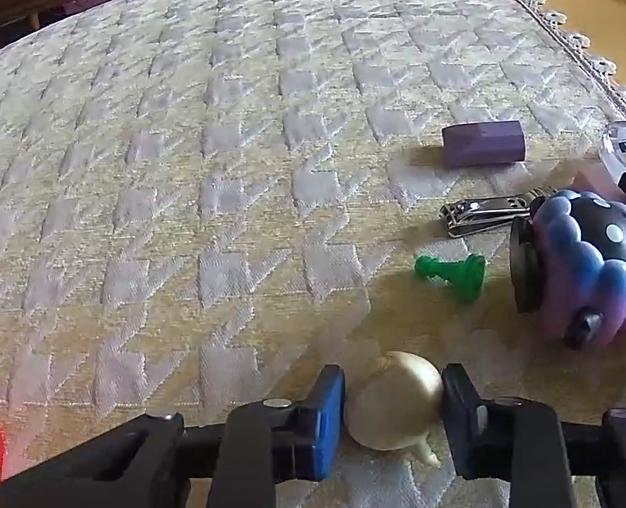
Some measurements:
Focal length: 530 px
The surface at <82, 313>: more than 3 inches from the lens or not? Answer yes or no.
yes
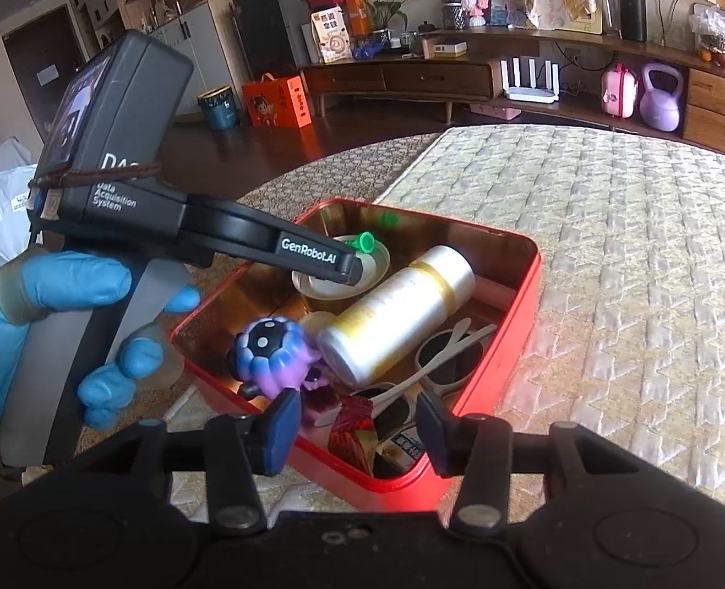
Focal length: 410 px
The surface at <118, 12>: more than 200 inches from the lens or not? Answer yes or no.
no
